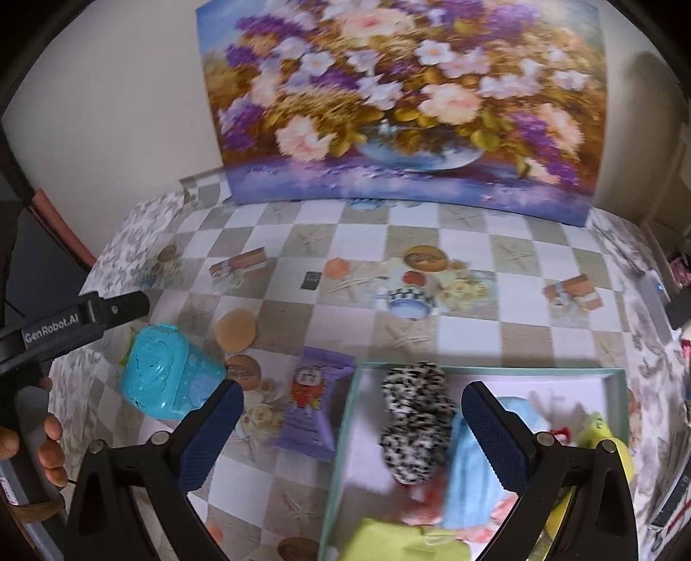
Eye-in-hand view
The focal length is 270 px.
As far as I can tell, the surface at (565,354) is twenty-one centimetres from the camera.
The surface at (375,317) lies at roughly twenty-seven centimetres from the camera.
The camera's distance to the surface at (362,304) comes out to twenty-eight centimetres.
